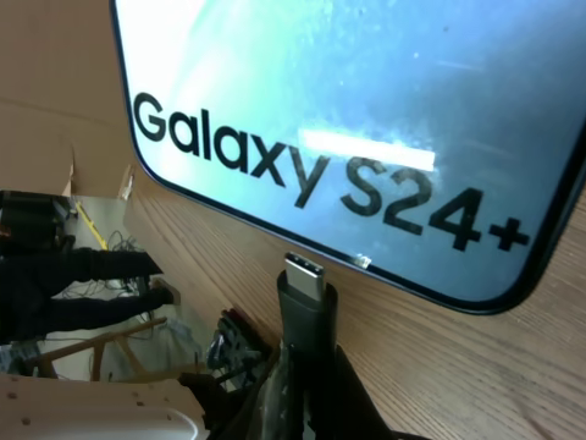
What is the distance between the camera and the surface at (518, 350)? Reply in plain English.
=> Around 31.5 cm.
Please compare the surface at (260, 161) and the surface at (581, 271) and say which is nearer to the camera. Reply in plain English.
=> That would be the surface at (260, 161).
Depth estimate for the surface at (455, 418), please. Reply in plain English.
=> Roughly 34.9 cm.
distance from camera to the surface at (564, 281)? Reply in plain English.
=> It's roughly 29.3 cm from the lens.
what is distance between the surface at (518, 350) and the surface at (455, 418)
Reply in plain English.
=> Close to 8.9 cm.
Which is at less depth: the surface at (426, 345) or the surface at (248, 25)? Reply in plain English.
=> It looks like the surface at (248, 25) is nearer.
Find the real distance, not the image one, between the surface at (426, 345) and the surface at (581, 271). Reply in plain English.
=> roughly 14.9 cm
